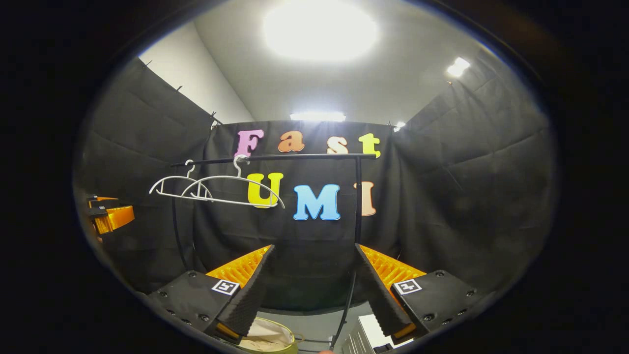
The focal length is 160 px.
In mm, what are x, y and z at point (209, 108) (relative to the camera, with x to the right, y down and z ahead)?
(-1617, -1230, 1714)

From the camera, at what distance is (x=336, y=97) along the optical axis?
2.38m

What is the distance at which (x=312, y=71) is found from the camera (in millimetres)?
1789

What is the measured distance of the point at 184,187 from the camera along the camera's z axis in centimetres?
93.9

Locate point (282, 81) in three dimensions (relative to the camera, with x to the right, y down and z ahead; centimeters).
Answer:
(-54.4, -178.5, 200.5)

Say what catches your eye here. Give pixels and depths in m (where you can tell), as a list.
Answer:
- rail (275, 157): 0.510 m
- curved leg (344, 314)
- round laundry hamper (268, 337)
- white box (371, 334)

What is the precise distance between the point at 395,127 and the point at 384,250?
1.28m

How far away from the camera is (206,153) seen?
1.23 metres

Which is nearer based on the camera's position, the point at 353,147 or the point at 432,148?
the point at 432,148

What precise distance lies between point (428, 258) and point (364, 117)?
2.98 m

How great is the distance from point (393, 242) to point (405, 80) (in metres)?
2.52

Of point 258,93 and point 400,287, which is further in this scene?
point 258,93

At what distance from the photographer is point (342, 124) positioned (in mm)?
1397

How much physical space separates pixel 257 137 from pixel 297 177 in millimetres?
603

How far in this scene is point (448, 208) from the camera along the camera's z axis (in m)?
0.59

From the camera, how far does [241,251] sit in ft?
3.16

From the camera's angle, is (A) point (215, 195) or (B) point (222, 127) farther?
(B) point (222, 127)

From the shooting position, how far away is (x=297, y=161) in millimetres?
1256
